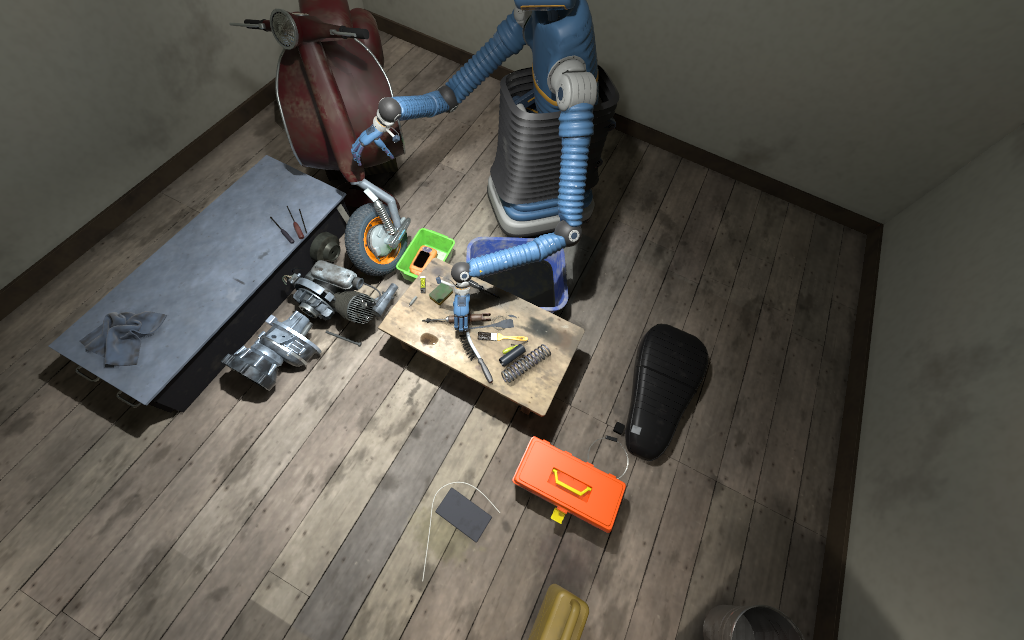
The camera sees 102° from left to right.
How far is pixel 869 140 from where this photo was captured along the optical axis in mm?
2237

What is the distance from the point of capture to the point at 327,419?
6.096 feet

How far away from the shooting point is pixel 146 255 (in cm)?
212.8

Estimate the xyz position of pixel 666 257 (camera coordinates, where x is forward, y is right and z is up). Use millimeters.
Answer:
(2417, 889, 360)

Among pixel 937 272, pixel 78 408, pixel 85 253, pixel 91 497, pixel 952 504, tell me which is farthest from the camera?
pixel 85 253

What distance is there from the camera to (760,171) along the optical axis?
2641mm

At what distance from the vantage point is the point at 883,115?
2.123 metres

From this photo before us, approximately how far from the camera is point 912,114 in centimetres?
206.6

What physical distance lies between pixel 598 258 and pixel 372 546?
1.769 m

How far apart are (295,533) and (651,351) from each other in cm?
170.8

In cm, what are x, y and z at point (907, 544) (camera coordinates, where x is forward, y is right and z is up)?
(150.1, 141.4, -80.2)

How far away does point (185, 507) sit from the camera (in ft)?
5.457

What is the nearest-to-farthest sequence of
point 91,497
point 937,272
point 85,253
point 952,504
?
point 952,504 < point 91,497 < point 937,272 < point 85,253

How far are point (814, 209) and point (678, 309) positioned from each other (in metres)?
1.261

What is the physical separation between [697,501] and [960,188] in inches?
80.24

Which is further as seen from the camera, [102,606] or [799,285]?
[799,285]

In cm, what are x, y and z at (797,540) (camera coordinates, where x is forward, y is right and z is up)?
(181.3, 123.2, -95.2)

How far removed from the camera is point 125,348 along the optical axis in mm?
1668

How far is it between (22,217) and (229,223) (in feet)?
2.713

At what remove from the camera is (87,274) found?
2055 mm

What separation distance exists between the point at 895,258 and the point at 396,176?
2842 millimetres

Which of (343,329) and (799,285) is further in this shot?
(799,285)

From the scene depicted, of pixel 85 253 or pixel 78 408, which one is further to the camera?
pixel 85 253
